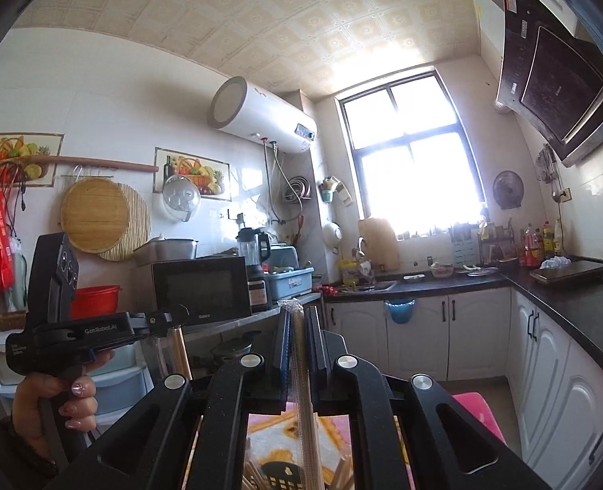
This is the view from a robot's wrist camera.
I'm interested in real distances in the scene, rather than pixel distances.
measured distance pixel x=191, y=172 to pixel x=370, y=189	1.56 metres
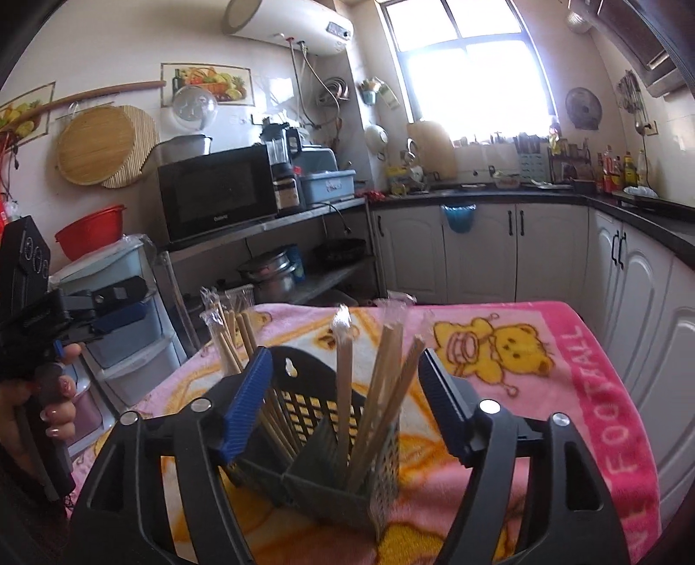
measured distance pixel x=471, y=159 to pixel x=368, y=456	1.94 metres
